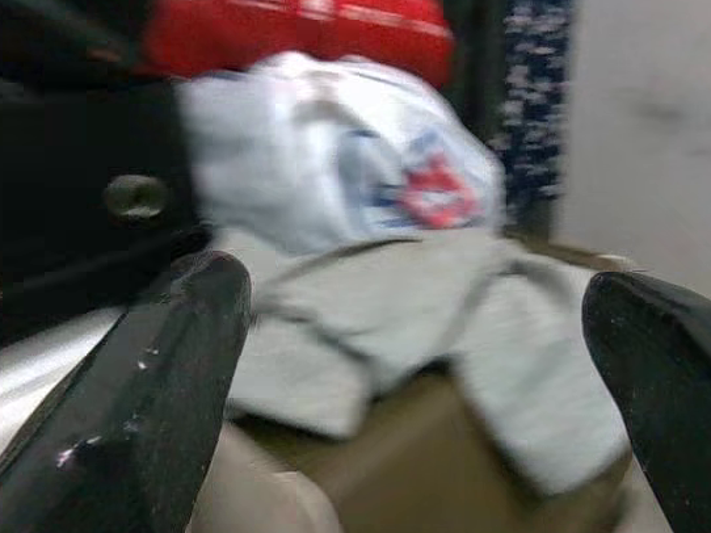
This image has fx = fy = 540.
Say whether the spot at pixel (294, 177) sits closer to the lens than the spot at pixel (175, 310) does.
nope
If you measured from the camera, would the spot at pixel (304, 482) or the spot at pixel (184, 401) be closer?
the spot at pixel (184, 401)
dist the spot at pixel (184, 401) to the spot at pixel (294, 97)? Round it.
39 cm
